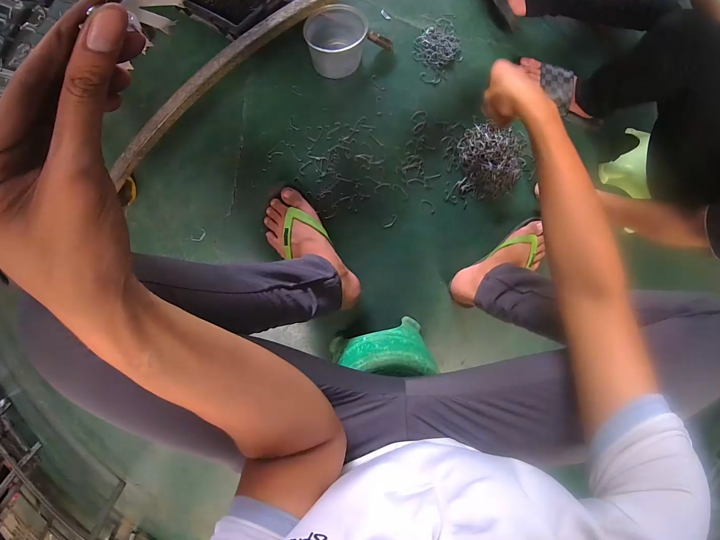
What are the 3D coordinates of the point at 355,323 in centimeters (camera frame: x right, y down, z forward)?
(-1.1, 11.3, 67.6)

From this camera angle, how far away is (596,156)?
59.6cm

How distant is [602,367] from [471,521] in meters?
0.183

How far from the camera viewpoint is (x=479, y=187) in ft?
1.999

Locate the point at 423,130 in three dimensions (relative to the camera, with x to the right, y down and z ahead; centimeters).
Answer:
(12.1, -27.9, 58.3)

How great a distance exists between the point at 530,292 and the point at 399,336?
24.7cm

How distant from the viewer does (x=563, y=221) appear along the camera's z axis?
0.282 metres

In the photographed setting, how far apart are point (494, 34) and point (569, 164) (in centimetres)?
50.7

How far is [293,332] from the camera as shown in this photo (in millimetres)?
646

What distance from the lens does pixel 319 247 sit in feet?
1.770

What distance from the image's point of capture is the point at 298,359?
0.386 metres

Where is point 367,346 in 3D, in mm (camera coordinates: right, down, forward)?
(11, 134, 544)

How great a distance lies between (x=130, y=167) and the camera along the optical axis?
0.436 m

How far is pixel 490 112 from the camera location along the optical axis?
0.382m

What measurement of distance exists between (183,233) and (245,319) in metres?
0.350

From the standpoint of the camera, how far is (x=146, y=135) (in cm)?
40.9
